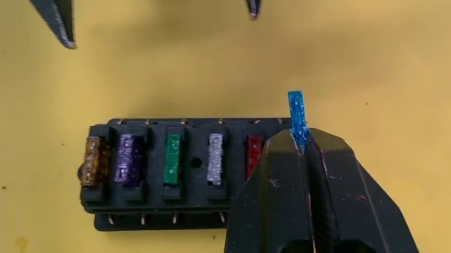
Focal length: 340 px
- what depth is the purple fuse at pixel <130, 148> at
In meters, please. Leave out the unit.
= 0.126
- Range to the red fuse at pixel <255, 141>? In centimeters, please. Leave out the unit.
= 13.1
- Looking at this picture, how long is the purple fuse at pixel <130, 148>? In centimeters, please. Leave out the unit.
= 1.9
